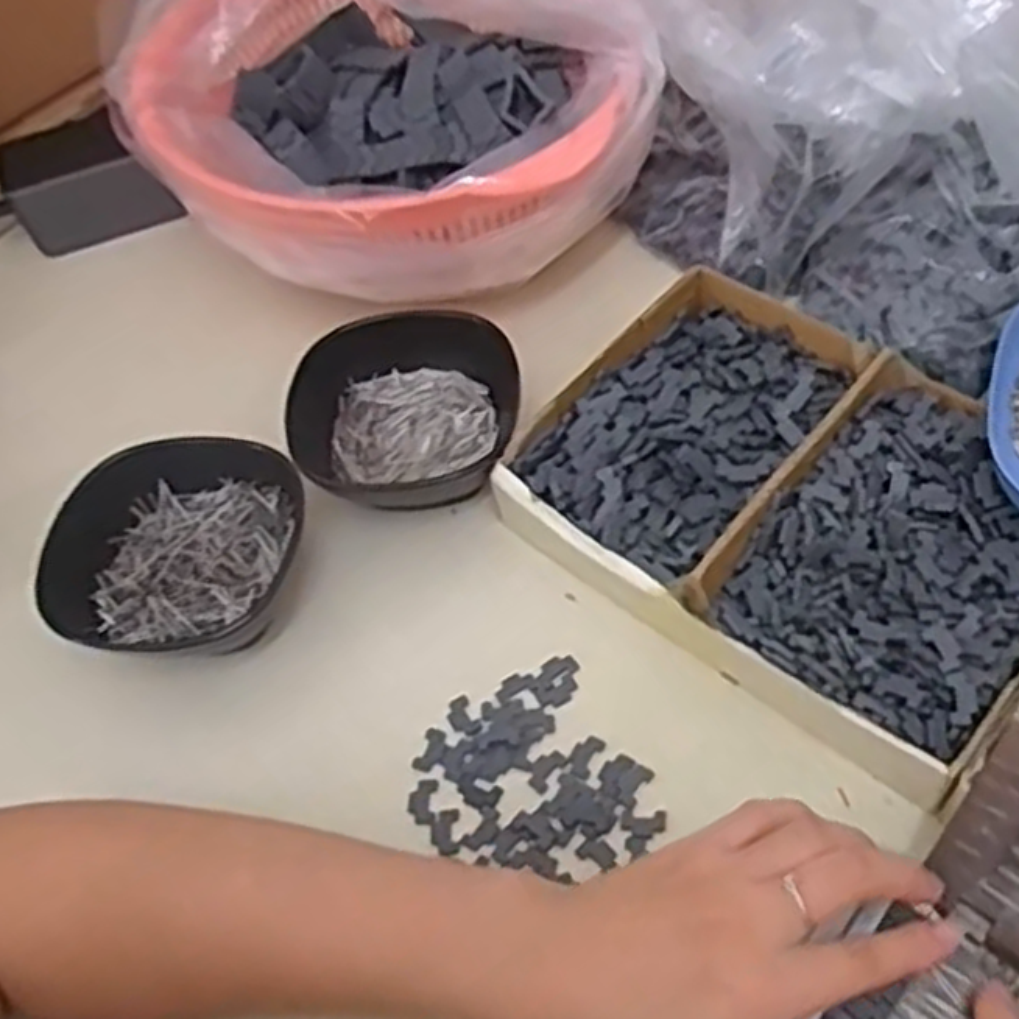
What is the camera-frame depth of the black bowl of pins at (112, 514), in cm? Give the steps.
Opposite edges: (41, 546), (299, 545)
True size across the view ~ 11.7 cm
Apparent size = sqrt((299 - 41)**2 + (546 - 545)**2) = 258 px
Focal length ~ 1060 px
Depth = focal length * true size / apparent size = 1060 * 11.7 / 258 = 48.1 cm
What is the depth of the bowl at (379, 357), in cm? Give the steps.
Opposite edges: (285, 409), (519, 409)
True size across the view ~ 11.5 cm
Apparent size = 519 - 285 = 234 px
Depth = focal length * true size / apparent size = 1060 * 11.5 / 234 = 52.1 cm
